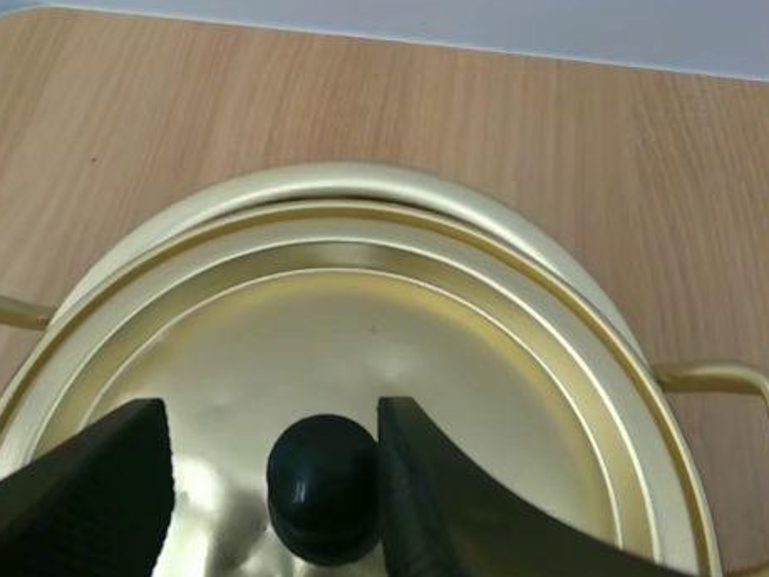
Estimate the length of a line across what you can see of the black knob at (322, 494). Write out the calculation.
True span: about 3.0 cm
Edges: (322, 415), (322, 566)
Span in pixels = 566 - 415 = 151 px
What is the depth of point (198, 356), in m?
0.159
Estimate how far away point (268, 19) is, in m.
0.305
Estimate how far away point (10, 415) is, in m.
0.153
